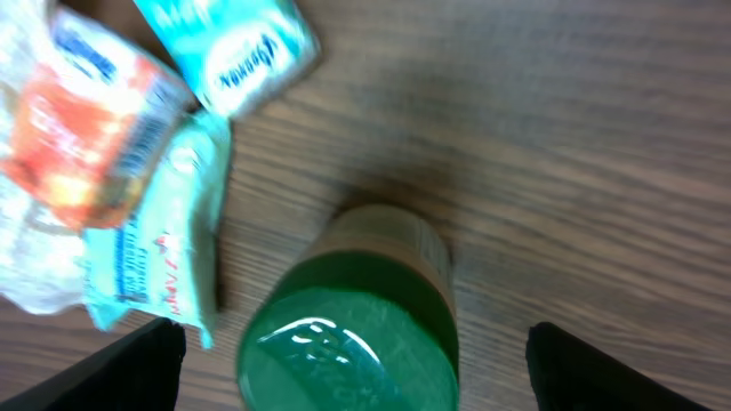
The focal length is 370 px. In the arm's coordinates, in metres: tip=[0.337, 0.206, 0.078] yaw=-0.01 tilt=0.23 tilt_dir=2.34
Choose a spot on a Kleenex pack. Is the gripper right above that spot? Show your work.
Kleenex pack: pixel (242, 46)
Where the gripper would land: (361, 339)
Gap right in the image ≈ -0.057 m
Gap up in the image ≈ 0.079 m
Image right, in the arm's axes = (cos(yaw), sin(yaw)) = (cos(-0.01), sin(-0.01)) = (1.000, -0.010)
Image up, in the arm's axes = (-sin(yaw), cos(yaw)) = (0.010, 1.000)
Move = gap right × image right + gap up × image up = -0.057 × (1.000, -0.010) + 0.079 × (0.010, 1.000) = (-0.056, 0.080) m
New position = tip + move = (0.337, 0.206) + (-0.056, 0.080) = (0.281, 0.286) m
Length of the move = √((-0.056)² + 0.080²) = 0.098 m
Lined up (within 0.02 m)? 0.098 ≥ 0.02, so no
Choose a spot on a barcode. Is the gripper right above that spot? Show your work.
Barcode: pixel (151, 127)
Where the gripper would land: (361, 339)
Gap right in the image ≈ -0.096 m
Gap up in the image ≈ 0.049 m
Image right, in the arm's axes = (cos(yaw), sin(yaw)) = (cos(-0.01), sin(-0.01)) = (1.000, -0.010)
Image up, in the arm's axes = (-sin(yaw), cos(yaw)) = (0.010, 1.000)
Move = gap right × image right + gap up × image up = -0.096 × (1.000, -0.010) + 0.049 × (0.010, 1.000) = (-0.096, 0.050) m
New position = tip + move = (0.337, 0.206) + (-0.096, 0.050) = (0.241, 0.256) m
Length of the move = √((-0.096)² + 0.050²) = 0.108 m
Lined up (within 0.02 m)? 0.108 ≥ 0.02, so no
